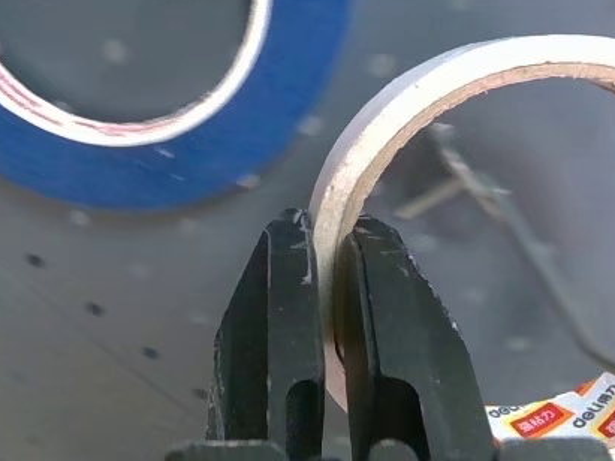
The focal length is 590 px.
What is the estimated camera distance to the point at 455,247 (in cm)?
17.8

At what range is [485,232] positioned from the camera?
176mm

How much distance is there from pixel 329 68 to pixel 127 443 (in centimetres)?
16.7

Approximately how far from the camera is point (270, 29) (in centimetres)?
13.7

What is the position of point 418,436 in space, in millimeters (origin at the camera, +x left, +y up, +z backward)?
(-13, -25, -75)

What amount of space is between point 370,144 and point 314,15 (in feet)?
0.153

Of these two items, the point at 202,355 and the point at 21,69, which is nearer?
the point at 21,69

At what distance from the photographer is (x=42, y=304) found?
0.647ft

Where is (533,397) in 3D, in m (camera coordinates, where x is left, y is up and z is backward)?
(-0.075, -0.056, -0.206)

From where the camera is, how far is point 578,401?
0.143 m

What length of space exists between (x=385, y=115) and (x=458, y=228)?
7.9 centimetres

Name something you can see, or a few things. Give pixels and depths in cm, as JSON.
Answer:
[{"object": "metal hook", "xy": [557, 294], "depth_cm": 18.5}, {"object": "white tape roll", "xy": [554, 244], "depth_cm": 17.7}]

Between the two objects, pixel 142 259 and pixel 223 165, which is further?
pixel 142 259

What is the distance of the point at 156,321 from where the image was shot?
19.8cm

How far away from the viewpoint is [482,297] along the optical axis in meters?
0.187

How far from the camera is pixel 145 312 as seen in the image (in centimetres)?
19.6

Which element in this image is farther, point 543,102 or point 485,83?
point 543,102

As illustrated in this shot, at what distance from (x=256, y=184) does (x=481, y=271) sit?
72 mm
